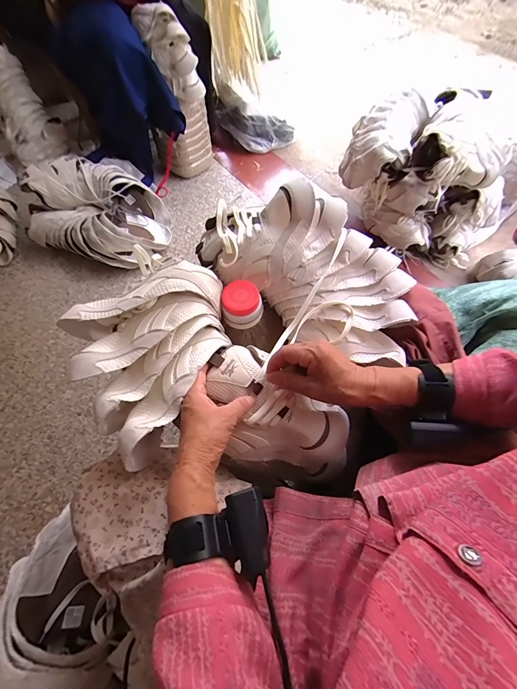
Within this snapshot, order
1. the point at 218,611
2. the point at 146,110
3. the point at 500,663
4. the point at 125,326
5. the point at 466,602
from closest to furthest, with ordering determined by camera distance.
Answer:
the point at 500,663 < the point at 466,602 < the point at 218,611 < the point at 125,326 < the point at 146,110

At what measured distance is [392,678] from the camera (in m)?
0.16

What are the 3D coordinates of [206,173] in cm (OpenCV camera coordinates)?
(-20.8, -68.6, 125.7)

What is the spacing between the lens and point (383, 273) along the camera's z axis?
0.46 metres

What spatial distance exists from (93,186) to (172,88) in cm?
38.9

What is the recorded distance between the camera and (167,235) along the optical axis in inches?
42.40

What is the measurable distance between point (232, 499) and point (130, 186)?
103.1cm

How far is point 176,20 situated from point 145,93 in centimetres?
19.8

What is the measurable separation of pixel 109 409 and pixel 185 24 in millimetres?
1133

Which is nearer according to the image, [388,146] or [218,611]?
[218,611]

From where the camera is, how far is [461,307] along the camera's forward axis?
0.78 metres

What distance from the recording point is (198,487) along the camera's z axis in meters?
0.30

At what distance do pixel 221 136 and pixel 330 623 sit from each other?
5.051ft

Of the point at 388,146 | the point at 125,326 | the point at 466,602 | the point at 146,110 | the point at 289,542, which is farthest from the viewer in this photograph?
the point at 146,110

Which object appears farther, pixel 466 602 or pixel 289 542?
pixel 289 542

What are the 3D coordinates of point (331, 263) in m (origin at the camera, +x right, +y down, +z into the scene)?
(0.110, -0.122, 0.470)

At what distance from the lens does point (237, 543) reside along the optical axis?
0.28 m

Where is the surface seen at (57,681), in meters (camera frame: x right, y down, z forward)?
(-0.249, 0.415, 0.386)

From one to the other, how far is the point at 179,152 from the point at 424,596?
133.9 centimetres

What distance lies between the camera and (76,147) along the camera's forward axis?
52.36 inches

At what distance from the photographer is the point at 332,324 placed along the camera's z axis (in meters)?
0.45

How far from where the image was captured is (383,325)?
429 mm

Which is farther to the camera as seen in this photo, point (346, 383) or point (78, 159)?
point (78, 159)
